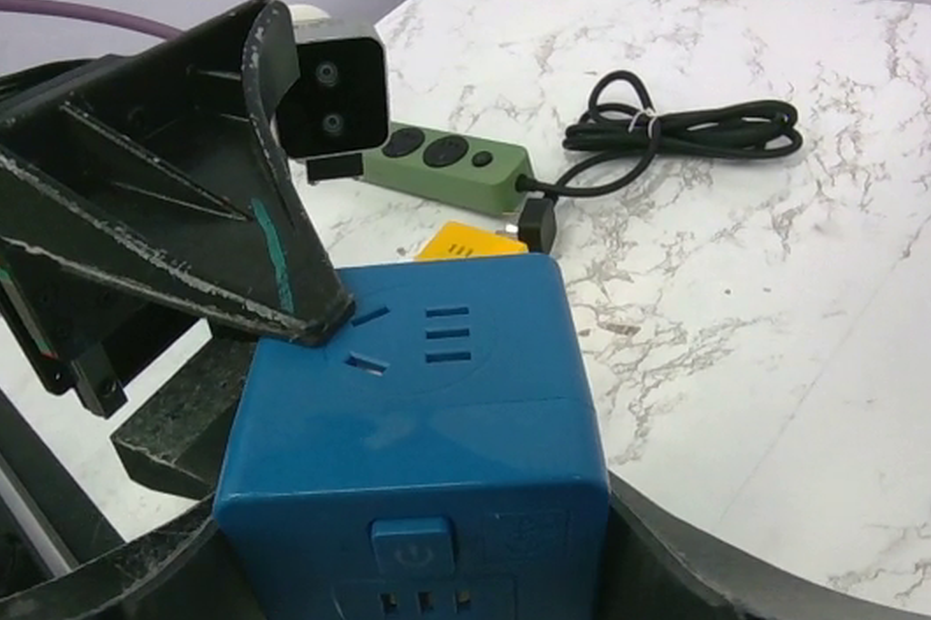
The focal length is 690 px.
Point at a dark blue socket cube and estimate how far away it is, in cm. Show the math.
Pixel: (413, 499)
Endpoints: (221, 480), (602, 456)
Size in the image = √((602 − 221)² + (480 − 456)²) = 382 px
True size ≈ 5.7 cm
Depth = focal length × true size ÷ size in the image = 690 × 5.7 ÷ 382 = 10.3 cm
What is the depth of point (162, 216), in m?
0.139
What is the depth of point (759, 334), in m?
0.404
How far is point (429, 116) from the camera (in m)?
0.624
